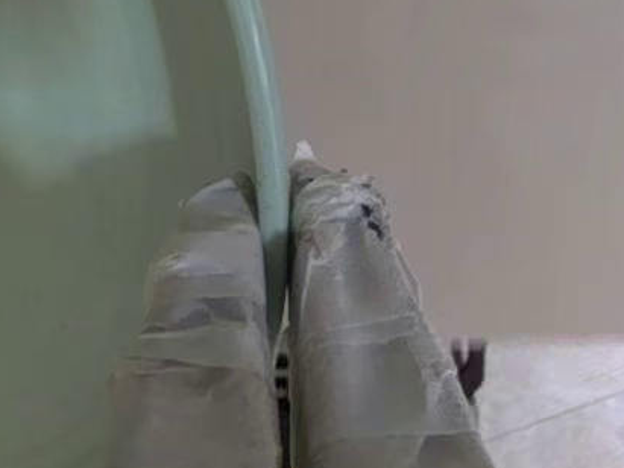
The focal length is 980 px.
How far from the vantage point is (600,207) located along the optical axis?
0.720ft

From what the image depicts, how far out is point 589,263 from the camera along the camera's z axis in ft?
0.738

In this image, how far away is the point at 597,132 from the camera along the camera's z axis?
0.213 m

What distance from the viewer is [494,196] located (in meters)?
0.224
